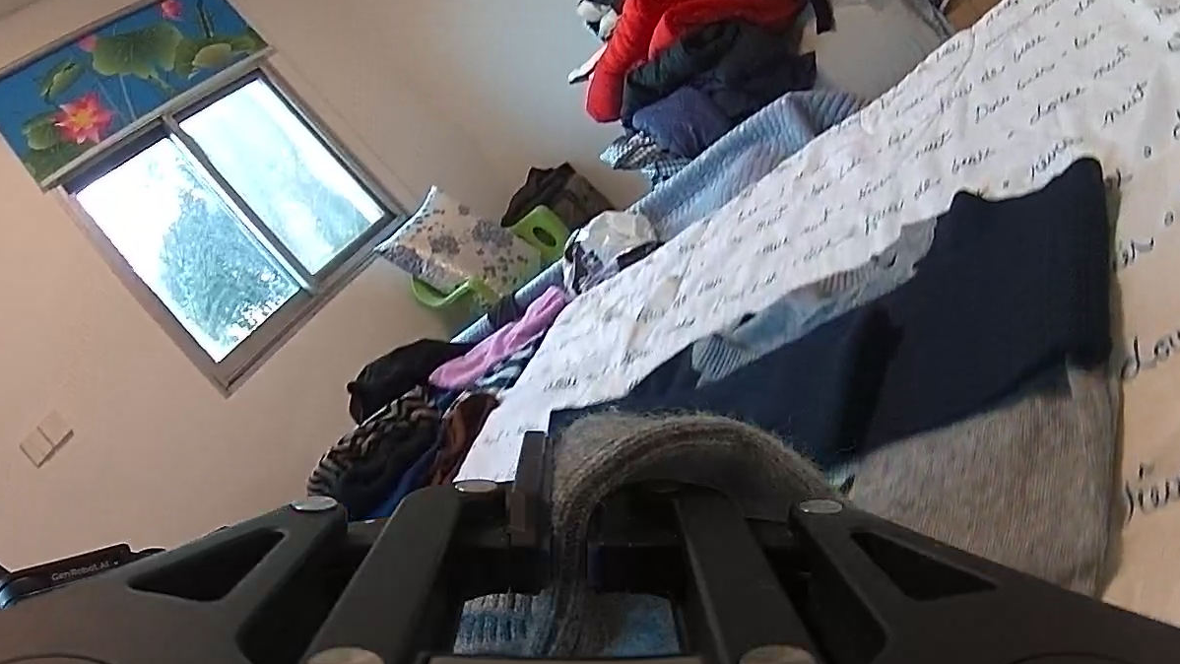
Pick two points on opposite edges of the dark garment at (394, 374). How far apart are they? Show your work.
True size ≈ 23.9 cm
Edge pixels: (350, 403), (446, 342)
Size in pixels = √((446 - 350)² + (403 - 342)²) = 114 px
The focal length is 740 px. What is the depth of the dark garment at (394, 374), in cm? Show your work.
Distance from the camera = focal length · true size / size in pixels = 740 · 23.9 / 114 = 155.1 cm
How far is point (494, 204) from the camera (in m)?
3.33
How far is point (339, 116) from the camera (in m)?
3.06
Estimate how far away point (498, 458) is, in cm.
76.7
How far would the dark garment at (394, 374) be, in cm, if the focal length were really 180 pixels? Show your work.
Distance from the camera = focal length · true size / size in pixels = 180 · 23.9 / 114 = 37.7 cm
